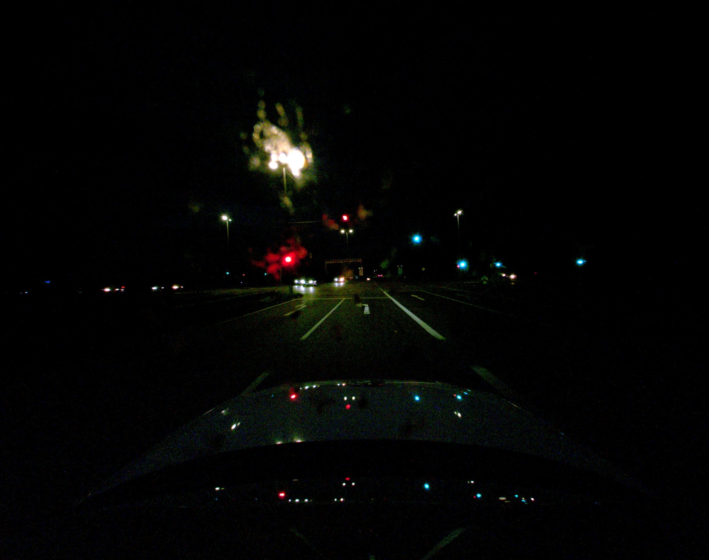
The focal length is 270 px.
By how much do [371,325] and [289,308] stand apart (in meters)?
7.03

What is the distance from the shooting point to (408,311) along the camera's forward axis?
11761 mm

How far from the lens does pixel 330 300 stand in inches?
706

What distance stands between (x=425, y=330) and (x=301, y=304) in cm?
987

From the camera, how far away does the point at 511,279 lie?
42082mm

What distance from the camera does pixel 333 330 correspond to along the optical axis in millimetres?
7770

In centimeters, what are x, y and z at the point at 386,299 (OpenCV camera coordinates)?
(187, 141, 1800)

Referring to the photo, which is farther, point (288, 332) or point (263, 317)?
point (263, 317)

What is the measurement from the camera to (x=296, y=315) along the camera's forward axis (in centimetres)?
1124

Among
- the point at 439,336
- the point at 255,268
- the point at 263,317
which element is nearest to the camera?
the point at 439,336

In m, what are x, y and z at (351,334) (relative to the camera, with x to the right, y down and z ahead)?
(-0.23, 1.51, 7.31)

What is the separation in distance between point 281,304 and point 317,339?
10.2 metres

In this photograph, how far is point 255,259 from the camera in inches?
2612

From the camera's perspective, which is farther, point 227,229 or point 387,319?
point 227,229

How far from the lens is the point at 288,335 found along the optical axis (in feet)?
23.6

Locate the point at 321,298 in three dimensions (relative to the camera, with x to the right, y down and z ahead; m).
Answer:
(-2.85, 1.50, 19.76)

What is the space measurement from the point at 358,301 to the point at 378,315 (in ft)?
21.6

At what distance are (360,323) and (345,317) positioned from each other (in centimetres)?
151

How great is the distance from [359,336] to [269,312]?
6.86 m

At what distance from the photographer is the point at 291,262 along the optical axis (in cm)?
2278

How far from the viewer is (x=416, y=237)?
29.8 metres

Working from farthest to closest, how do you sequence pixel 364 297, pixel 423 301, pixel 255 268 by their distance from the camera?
pixel 255 268, pixel 364 297, pixel 423 301

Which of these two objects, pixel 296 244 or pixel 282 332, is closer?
pixel 282 332
